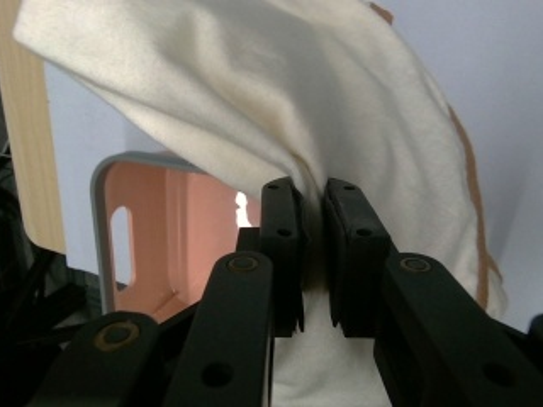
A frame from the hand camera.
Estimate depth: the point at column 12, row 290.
1.280 m
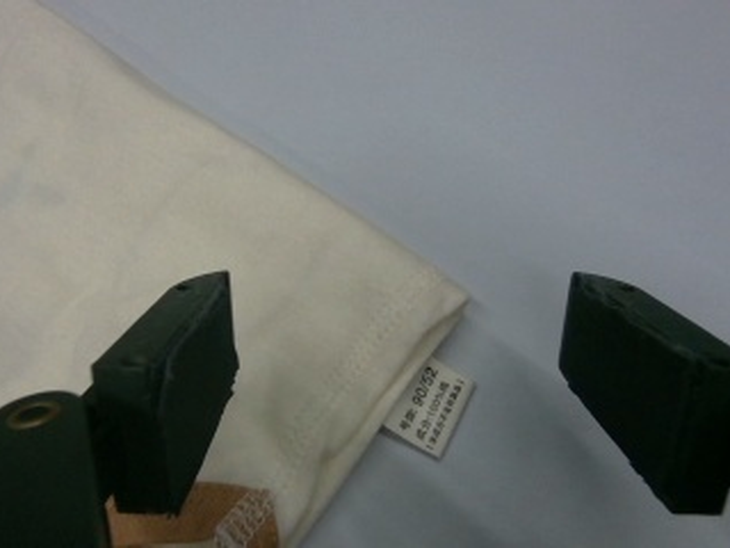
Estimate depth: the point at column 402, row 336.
0.122 m
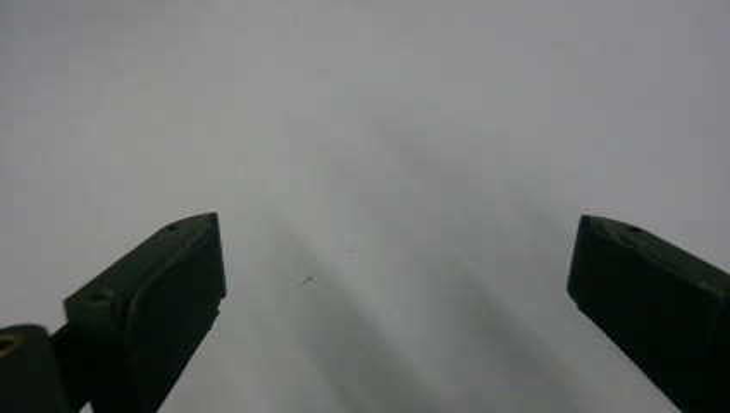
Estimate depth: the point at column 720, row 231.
0.131 m
